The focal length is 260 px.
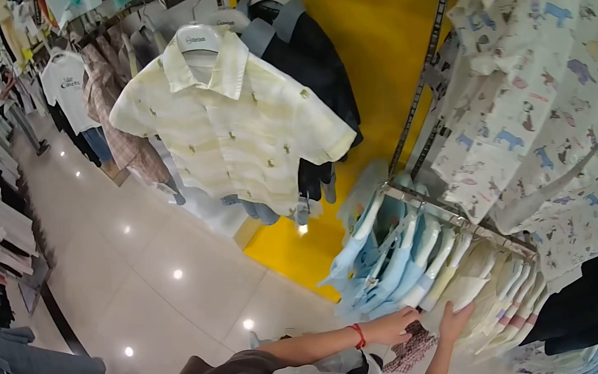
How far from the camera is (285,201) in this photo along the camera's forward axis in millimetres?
558

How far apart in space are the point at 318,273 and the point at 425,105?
92.3 cm

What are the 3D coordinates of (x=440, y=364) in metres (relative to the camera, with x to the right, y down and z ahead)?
(0.287, 0.361, 0.362)

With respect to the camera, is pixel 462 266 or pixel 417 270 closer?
pixel 417 270

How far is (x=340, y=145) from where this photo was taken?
1.231 ft

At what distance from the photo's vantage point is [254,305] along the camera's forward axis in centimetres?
128.3

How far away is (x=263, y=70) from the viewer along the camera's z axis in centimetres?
32.0

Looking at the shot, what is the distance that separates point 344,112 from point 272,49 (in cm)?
15.4

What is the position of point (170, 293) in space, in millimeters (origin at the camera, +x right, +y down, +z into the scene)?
(-785, 652, 1322)

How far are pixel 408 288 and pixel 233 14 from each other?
2.097 ft

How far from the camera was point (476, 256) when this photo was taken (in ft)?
1.865

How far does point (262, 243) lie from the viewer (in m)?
1.332

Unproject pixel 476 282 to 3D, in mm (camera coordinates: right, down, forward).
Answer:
(398, 215, 440)

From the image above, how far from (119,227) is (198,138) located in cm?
154.4

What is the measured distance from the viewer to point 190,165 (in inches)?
21.54

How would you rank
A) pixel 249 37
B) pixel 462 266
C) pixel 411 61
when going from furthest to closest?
pixel 462 266 → pixel 411 61 → pixel 249 37

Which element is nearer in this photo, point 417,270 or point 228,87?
point 228,87

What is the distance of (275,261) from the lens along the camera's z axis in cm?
128.5

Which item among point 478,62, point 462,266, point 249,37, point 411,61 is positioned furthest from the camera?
point 462,266

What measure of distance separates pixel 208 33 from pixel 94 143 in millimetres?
1372

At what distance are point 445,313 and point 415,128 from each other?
0.471m

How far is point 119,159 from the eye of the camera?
0.600 m
